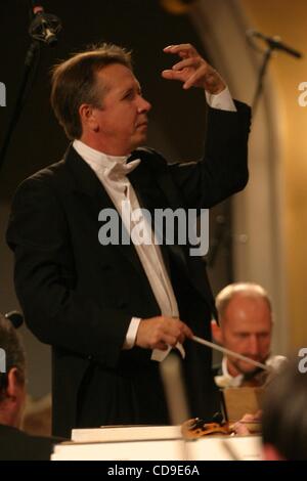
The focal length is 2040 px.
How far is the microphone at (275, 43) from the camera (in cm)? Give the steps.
Opposite edges: (250, 30), (300, 59)
Physical size across the line of sight ~ 23.3 cm
Size in pixels = sqrt((300 - 250)**2 + (59 - 30)**2) = 58 px
Distance from the camera = focal length * physical size / size in pixels = 2040 * 23.3 / 58 = 819.5 cm
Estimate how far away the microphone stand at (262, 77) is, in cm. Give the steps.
Opposite edges: (269, 48), (252, 114)
Physical size across the line of sight ~ 30.1 cm
Size in pixels = sqrt((269 - 252)**2 + (114 - 48)**2) = 68 px
Distance from the camera = focal length * physical size / size in pixels = 2040 * 30.1 / 68 = 903.0 cm
